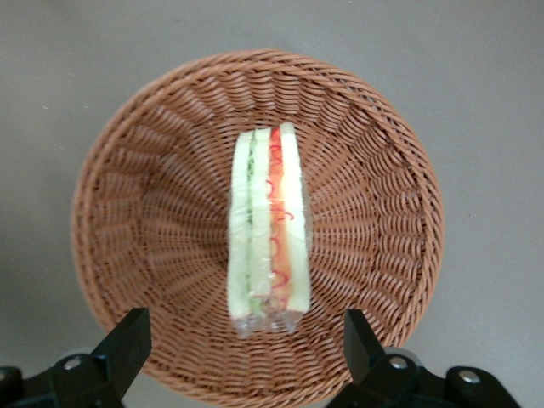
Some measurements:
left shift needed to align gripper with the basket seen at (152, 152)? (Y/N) Y
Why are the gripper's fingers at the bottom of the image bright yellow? The gripper's fingers are black, not bright yellow.
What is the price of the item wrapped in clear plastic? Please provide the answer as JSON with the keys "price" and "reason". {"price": null, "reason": "The price cannot be determined from the photo."}
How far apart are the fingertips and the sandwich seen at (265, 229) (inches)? 2.4 inches
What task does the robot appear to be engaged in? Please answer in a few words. Placing or picking up a wrapped item
